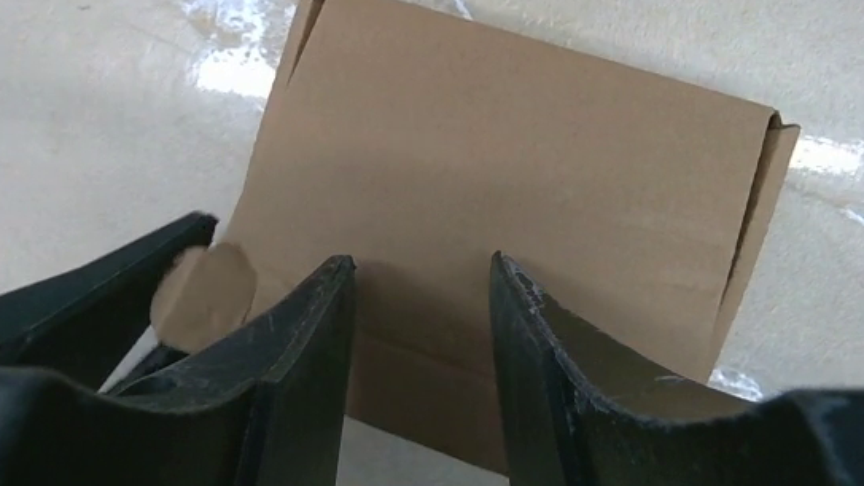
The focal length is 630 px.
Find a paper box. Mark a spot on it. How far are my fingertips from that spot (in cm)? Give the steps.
Where the fingertips would meet: at (418, 270), depth ≈ 14.9 cm
Paper box: at (524, 177), depth ≈ 15.9 cm
Ahead = object depth − fingertip depth = 15.9 − 14.9 = 1.0 cm
Right of the fingertips ≈ 2.7 cm
Down from the fingertips ≈ -2.2 cm
Distance = √(ahead² + right² + down²) = √(1.0² + 2.7² + (-2.2)²) = 3.6 cm
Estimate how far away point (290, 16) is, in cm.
20.7
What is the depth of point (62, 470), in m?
0.04
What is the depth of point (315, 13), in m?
0.18
